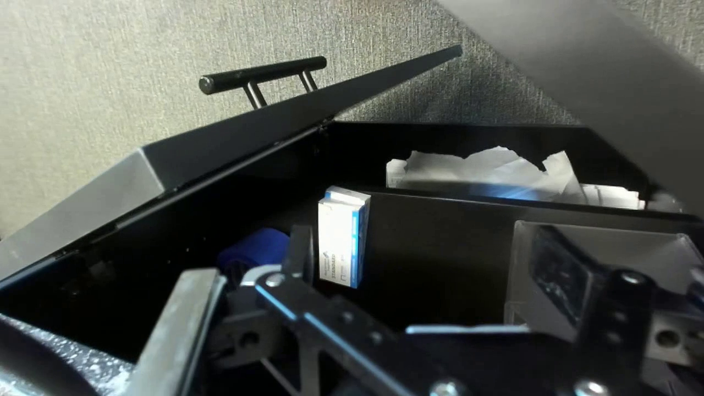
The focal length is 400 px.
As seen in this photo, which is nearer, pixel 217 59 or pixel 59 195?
pixel 217 59

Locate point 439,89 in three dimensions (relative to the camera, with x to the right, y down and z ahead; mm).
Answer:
(197, -250, 918)

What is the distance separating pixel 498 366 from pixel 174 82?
1.334 meters

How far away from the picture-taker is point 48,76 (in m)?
1.456

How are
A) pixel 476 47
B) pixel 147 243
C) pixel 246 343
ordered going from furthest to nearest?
pixel 476 47 > pixel 147 243 > pixel 246 343

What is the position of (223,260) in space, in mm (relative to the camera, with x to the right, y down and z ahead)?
(-176, 83, 548)

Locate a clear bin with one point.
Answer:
[632, 251]

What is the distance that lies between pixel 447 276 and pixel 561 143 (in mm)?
422

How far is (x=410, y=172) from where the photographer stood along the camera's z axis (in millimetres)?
825

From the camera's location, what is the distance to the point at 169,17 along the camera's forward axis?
1.145m

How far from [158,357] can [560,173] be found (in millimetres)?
727

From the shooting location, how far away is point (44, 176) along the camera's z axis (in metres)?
1.710

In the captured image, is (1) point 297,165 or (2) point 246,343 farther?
(1) point 297,165

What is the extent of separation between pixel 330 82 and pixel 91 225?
0.880 m

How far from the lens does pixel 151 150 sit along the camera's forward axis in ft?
0.516

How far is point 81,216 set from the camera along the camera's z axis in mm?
203

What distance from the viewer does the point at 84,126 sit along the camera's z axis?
1478mm

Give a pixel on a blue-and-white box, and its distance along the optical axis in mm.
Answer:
[337, 242], 517 mm

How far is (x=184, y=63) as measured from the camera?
1.185m
